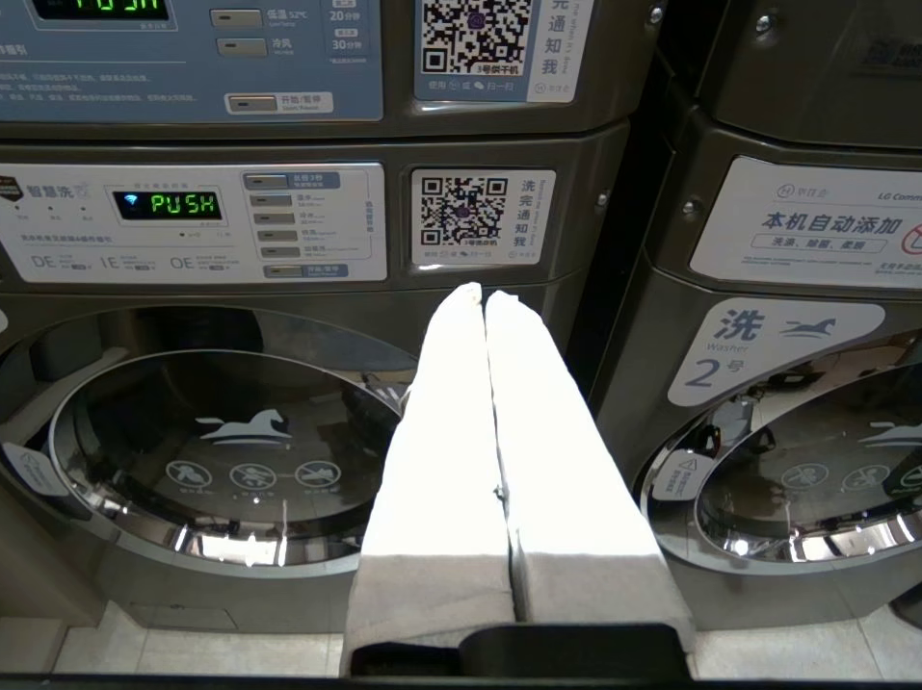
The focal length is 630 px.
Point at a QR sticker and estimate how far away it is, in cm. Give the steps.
Position in the image: (474, 30)
Edges: (421, 38), (527, 38)
Size in the image = 527 - 421 = 106 px
Actual size ~ 6.3 cm
Depth = focal length * actual size / size in the image = 630 * 6.3 / 106 = 37.4 cm
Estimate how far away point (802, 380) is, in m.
0.61
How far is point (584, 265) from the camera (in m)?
0.53
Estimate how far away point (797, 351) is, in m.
0.57
